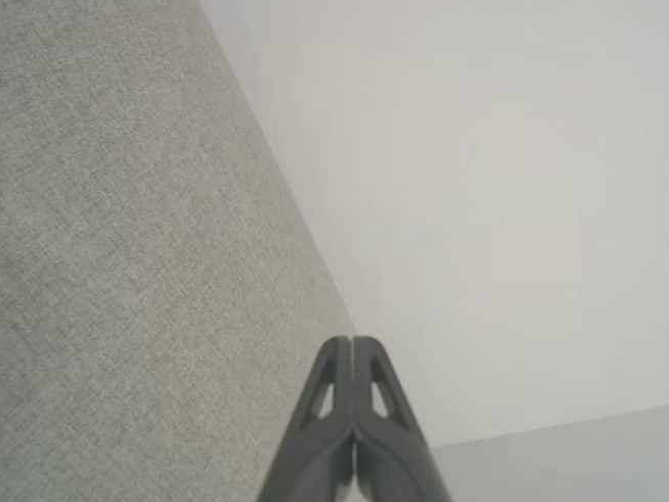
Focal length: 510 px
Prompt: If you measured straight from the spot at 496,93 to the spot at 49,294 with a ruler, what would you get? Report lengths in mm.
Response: About 522mm, straight-line.

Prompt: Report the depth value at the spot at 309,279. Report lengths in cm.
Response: About 39.1cm from the camera.

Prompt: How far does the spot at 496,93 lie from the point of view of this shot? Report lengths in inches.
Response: It's 22.4in away.

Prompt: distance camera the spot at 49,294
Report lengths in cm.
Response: About 17.4cm.

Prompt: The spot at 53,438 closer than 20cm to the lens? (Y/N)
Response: Y

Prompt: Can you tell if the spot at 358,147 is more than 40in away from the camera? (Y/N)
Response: N

